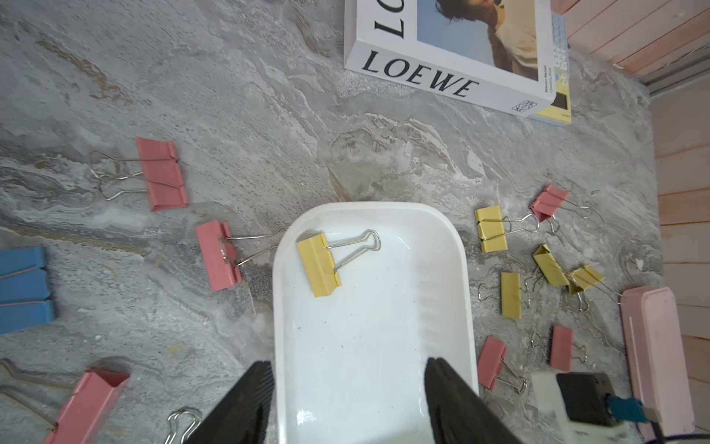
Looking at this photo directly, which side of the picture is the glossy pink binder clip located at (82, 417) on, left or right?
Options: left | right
left
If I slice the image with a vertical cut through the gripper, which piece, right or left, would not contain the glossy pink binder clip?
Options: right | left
right
